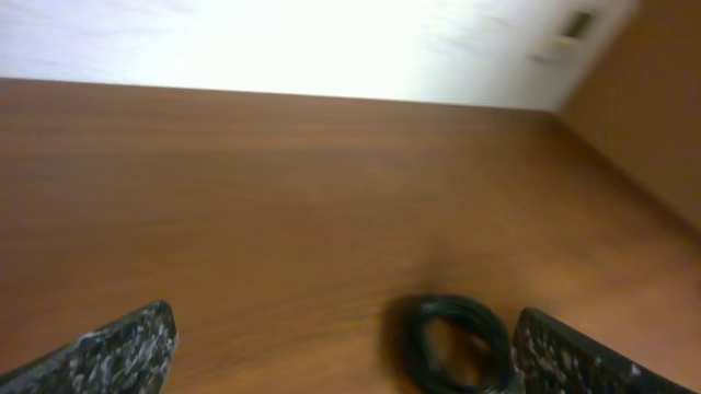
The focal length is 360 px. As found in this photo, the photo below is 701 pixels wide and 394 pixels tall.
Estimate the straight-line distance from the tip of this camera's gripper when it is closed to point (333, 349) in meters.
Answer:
0.251

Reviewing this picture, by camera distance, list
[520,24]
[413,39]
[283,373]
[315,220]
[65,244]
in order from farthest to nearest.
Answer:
[520,24]
[413,39]
[315,220]
[65,244]
[283,373]

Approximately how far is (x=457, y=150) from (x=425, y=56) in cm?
19.0

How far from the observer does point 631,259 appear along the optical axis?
577mm

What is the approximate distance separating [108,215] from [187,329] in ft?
0.490

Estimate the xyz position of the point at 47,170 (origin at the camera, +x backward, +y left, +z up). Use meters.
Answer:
(-0.363, 0.314, 0.028)

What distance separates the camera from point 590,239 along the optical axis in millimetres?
586

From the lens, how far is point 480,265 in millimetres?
460

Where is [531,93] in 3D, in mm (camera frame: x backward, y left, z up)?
(-881, -449, 260)

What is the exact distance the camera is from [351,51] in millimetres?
605

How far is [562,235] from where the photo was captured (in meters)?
0.565

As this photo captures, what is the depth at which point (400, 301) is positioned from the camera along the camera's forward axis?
383 mm

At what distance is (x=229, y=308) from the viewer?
1.055 ft

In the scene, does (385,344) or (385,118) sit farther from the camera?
(385,118)

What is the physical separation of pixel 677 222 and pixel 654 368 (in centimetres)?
46.3

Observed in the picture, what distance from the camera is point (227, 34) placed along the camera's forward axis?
0.508 meters

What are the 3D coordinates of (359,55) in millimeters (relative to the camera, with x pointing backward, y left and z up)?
(-617, -14, 248)

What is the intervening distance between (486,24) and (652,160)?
51.4 centimetres

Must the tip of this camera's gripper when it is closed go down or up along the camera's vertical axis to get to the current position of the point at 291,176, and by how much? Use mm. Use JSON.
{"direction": "up", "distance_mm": 61}

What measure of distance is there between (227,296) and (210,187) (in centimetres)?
14.2

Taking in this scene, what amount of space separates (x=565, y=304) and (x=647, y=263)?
0.254 meters

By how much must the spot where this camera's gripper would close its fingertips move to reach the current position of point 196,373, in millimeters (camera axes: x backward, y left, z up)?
(-182, 121, -105)

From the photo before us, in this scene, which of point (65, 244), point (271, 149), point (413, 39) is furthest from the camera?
point (413, 39)

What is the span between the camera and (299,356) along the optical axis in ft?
1.017

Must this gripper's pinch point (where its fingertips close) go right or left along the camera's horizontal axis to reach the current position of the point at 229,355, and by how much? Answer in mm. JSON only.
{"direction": "left", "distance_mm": 101}

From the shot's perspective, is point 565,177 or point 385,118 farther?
point 565,177
